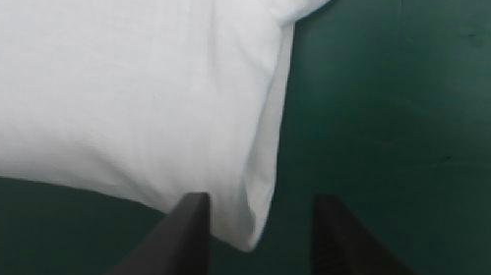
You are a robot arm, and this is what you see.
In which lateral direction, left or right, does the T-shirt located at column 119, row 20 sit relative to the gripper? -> left
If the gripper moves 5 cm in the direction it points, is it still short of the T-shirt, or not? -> Yes.
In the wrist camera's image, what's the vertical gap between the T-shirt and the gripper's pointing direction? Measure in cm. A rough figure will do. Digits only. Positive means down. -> -4
